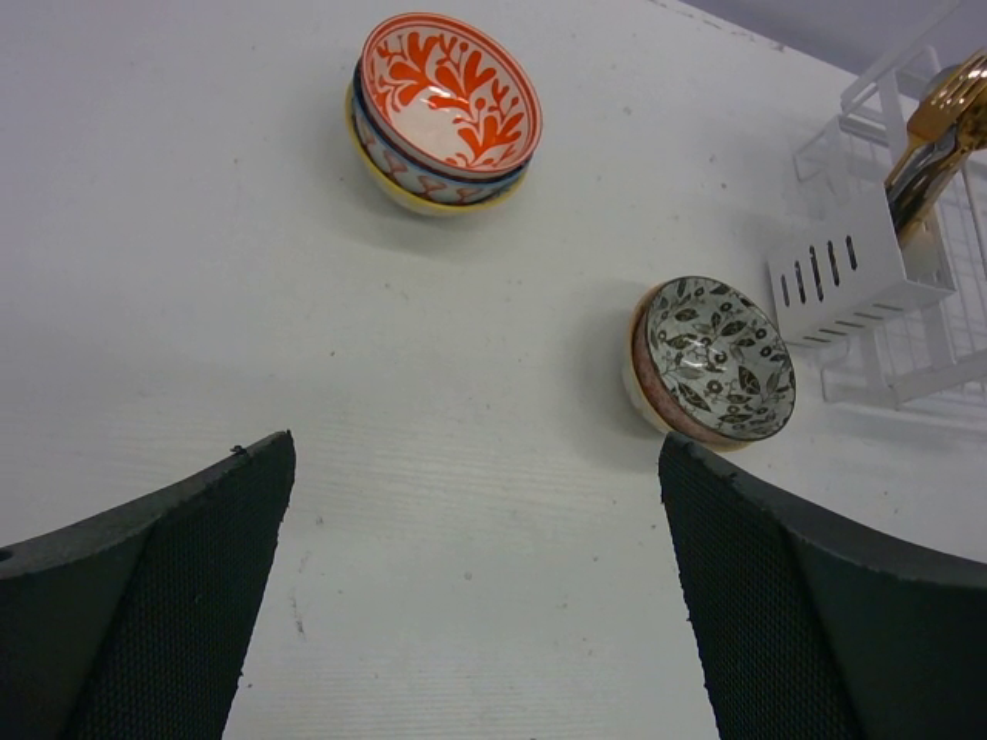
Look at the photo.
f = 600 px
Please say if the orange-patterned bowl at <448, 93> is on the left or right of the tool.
left
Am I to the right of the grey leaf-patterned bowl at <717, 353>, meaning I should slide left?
no
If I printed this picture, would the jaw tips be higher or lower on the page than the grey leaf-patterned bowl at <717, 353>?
lower
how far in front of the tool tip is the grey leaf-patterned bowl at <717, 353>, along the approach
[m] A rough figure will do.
0.22
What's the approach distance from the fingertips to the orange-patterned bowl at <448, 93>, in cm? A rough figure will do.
33
